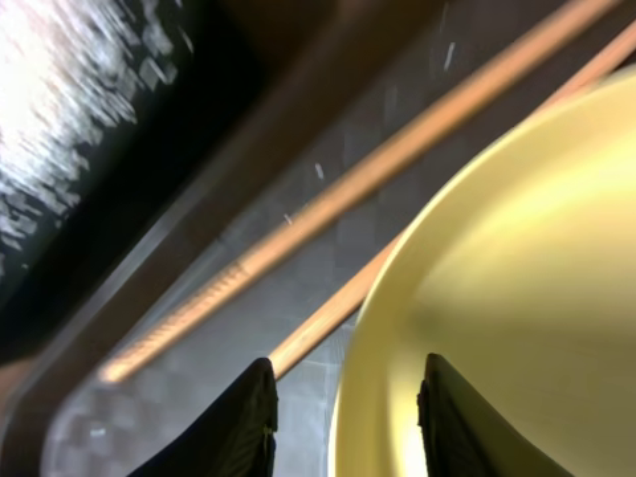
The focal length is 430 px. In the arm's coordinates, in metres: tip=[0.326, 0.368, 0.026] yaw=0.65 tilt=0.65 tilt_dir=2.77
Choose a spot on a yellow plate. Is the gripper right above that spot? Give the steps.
Yellow plate: pixel (575, 276)
Spot straight below the gripper: (377, 370)
Error right in the picture ≈ 0.052 m
Error up in the picture ≈ 0.027 m
Picture right, in the arm's axes = (cos(yaw), sin(yaw)) = (cos(0.65), sin(0.65)) = (0.796, 0.605)
Picture up, in the arm's axes = (-sin(yaw), cos(yaw)) = (-0.605, 0.796)
Move = error right · picture right + error up · picture up = 0.052 · (0.796, 0.605) + 0.027 · (-0.605, 0.796) = (0.025, 0.053) m
Target = tip + move = (0.326, 0.368) + (0.025, 0.053) = (0.351, 0.421) m
Length of the move = √(0.025² + 0.053²) = 0.059 m
Lined up (within 0.02 m)? 0.059 ≥ 0.02, so no
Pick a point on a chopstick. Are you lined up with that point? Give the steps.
Chopstick: pixel (334, 312)
Spot straight below the gripper: (377, 370)
Error right in the picture ≈ -0.014 m
Error up in the picture ≈ 0.016 m
Picture right, in the arm's axes = (cos(yaw), sin(yaw)) = (cos(0.65), sin(0.65)) = (0.796, 0.605)
Picture up, in the arm's axes = (-sin(yaw), cos(yaw)) = (-0.605, 0.796)
Move = error right · picture right + error up · picture up = -0.014 · (0.796, 0.605) + 0.016 · (-0.605, 0.796) = (-0.021, 0.004) m
Target = tip + move = (0.326, 0.368) + (-0.021, 0.004) = (0.305, 0.372) m
Length of the move = √((-0.021)² + 0.004²) = 0.021 m
Lined up (within 0.02 m)? 0.021 ≥ 0.02, so no
